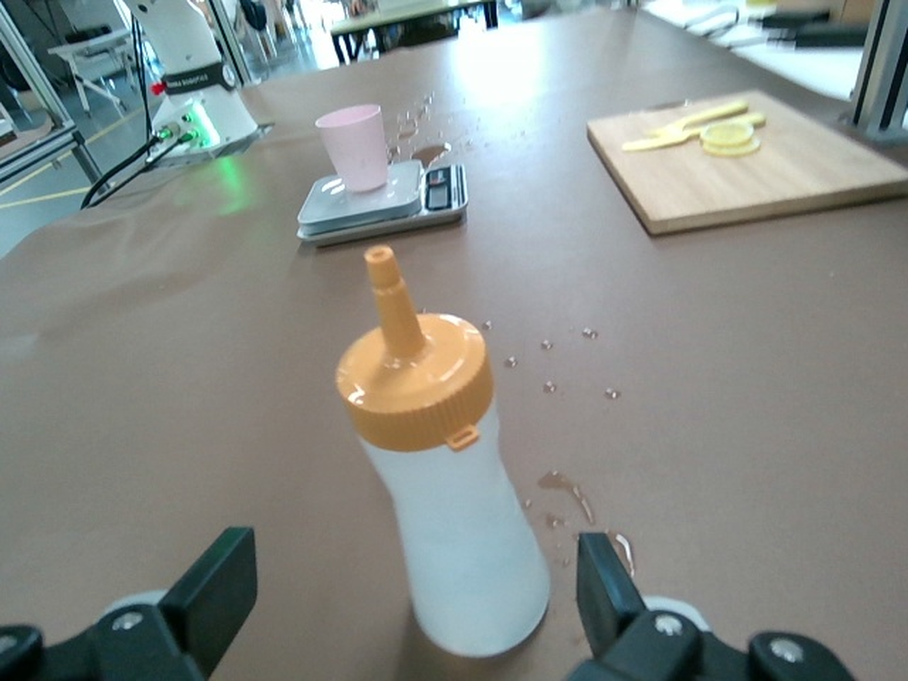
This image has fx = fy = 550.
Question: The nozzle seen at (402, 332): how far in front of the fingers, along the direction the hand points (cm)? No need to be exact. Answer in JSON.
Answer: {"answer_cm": 2}

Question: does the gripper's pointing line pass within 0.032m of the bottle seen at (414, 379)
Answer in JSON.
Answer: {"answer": false}

